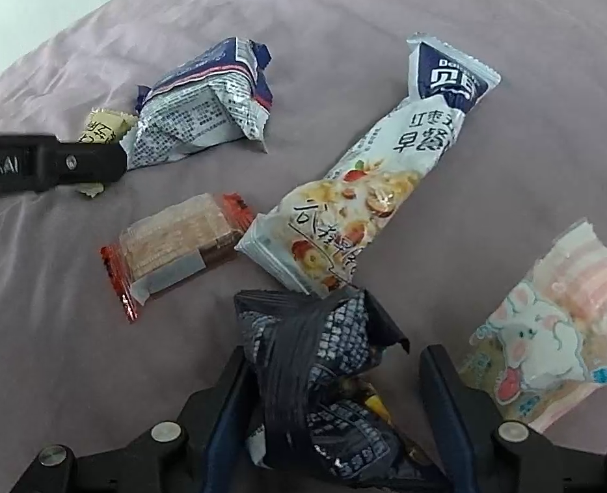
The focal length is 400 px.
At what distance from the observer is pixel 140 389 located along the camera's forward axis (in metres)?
0.115

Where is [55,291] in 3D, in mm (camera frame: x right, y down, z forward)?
(-100, 17, 139)

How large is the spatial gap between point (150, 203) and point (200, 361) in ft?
0.253

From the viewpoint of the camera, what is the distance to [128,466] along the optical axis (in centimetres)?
6.3

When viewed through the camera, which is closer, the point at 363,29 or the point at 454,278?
the point at 454,278

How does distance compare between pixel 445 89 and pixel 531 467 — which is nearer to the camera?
pixel 531 467

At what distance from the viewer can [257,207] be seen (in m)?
0.156

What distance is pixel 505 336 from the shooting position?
93 mm

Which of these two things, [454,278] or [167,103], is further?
[167,103]

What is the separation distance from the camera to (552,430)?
0.094 m

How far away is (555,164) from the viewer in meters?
0.151

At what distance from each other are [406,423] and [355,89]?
0.159m

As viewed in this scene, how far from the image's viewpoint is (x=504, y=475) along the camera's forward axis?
60mm

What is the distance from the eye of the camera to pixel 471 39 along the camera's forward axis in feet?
0.713

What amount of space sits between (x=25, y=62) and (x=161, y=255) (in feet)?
1.204

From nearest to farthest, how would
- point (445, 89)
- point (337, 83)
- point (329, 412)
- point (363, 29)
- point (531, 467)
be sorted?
1. point (531, 467)
2. point (329, 412)
3. point (445, 89)
4. point (337, 83)
5. point (363, 29)

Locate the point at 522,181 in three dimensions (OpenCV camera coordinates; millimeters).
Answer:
(91, -28, 148)

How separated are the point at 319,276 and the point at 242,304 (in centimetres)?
2.7

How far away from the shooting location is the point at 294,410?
0.080 metres

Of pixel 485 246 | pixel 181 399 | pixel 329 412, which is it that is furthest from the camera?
pixel 485 246

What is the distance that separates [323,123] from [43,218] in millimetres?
142

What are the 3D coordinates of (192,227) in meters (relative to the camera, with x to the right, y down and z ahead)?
(-0.040, -0.007, 0.142)

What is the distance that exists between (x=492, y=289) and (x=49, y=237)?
183 millimetres
